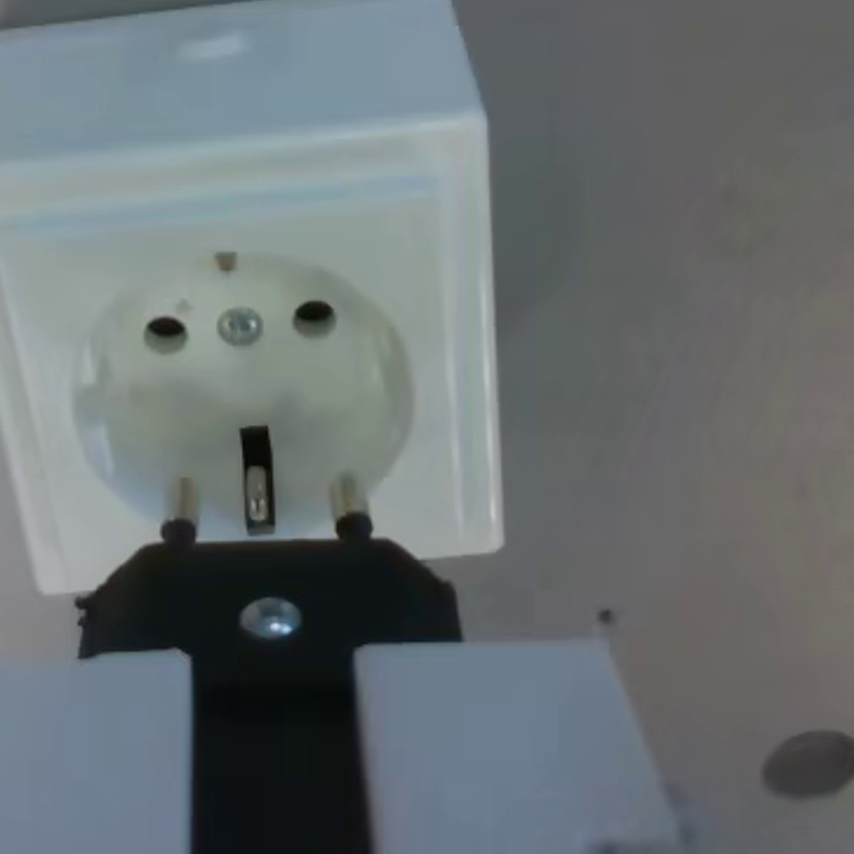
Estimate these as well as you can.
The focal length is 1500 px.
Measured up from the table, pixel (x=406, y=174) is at 4.4 centimetres.
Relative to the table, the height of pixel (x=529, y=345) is 0.0 centimetres.
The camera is 19.4 centimetres above the table.
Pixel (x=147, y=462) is 4.0 centimetres above the table.
